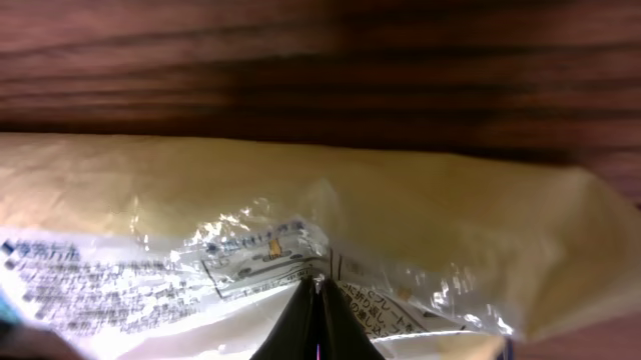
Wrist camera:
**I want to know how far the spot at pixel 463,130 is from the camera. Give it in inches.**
about 2.7 in

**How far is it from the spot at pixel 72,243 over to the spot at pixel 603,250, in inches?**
about 5.7 in

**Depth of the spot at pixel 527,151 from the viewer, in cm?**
about 7.1 cm

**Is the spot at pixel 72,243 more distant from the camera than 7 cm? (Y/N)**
Y

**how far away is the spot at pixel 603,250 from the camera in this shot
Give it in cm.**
about 8.0 cm

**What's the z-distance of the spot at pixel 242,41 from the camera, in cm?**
about 6.2 cm

